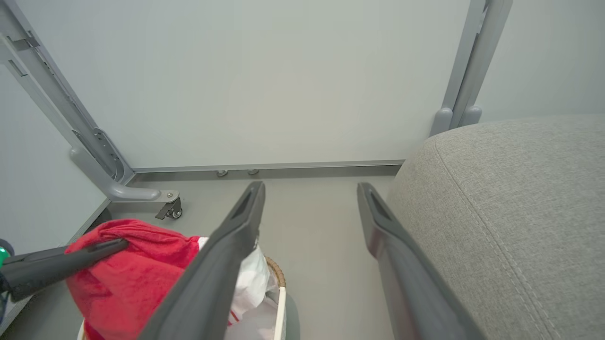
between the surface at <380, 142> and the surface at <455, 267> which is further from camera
the surface at <380, 142>
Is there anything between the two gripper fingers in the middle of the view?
No, the two central fingers are open with only bare floor visible between them.
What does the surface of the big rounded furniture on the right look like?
It is covered in a speckled light grey woven fabric with a visible seam.
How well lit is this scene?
Bright, soft and even lighting
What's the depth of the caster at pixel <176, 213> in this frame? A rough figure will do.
664 mm
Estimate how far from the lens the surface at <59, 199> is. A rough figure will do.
524 mm
